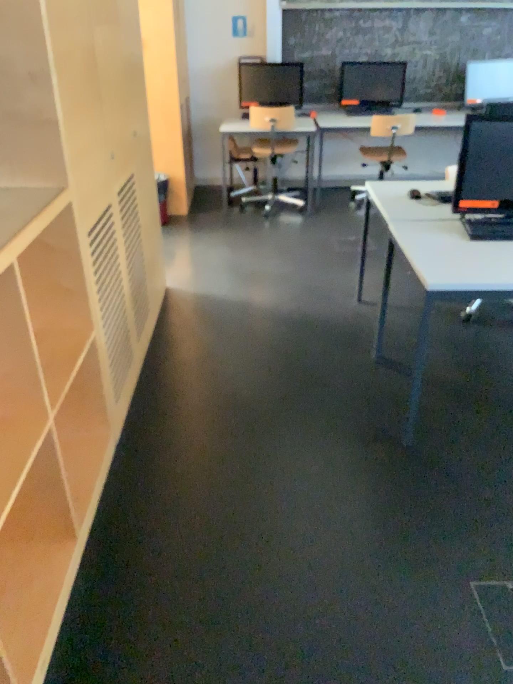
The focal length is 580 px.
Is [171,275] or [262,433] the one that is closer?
[262,433]

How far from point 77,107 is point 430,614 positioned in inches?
78.3

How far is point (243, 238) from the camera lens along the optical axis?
467cm

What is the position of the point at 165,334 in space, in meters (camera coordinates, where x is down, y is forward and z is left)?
(0.00, 3.23, 0.50)

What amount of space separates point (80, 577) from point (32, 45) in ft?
5.27

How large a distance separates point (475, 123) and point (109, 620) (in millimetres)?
2198

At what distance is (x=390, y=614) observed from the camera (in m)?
1.70

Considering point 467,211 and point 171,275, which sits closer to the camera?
point 467,211

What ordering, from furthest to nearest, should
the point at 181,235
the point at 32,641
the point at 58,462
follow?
1. the point at 181,235
2. the point at 58,462
3. the point at 32,641

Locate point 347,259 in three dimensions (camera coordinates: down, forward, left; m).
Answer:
(-0.55, 4.25, -0.68)

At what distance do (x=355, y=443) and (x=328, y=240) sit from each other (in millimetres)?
2528

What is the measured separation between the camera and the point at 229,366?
116 inches

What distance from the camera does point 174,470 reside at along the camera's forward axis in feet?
7.38

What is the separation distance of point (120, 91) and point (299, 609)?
7.41 ft

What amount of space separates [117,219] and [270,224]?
2.54m

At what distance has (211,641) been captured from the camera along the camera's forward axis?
1.62 m

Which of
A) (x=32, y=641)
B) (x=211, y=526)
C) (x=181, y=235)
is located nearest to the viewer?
(x=32, y=641)

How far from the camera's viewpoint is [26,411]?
1.62 meters

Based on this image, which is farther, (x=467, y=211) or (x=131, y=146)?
(x=131, y=146)

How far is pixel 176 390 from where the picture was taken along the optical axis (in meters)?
2.74

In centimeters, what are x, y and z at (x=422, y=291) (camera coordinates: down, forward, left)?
(-15, 205, -59)

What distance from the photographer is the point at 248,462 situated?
2293 millimetres

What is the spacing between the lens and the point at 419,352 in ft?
7.19
